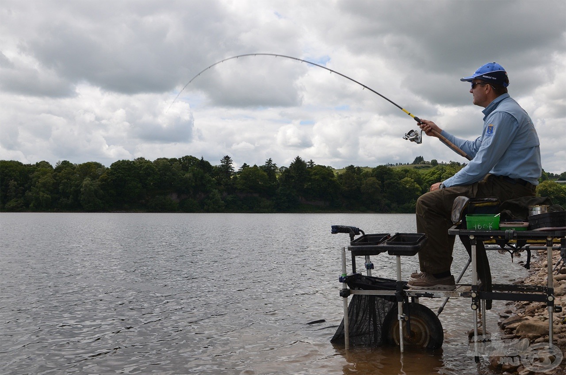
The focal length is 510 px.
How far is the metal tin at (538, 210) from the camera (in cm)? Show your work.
Opposite edges: (528, 211), (548, 208)
Actual span ≈ 21.1 cm
Apparent span = sqrt((548 - 528)^2 + (211 - 208)^2) = 20 px
Depth = focal length * actual span / apparent span = 510 * 21.1 / 20 = 538.0 cm
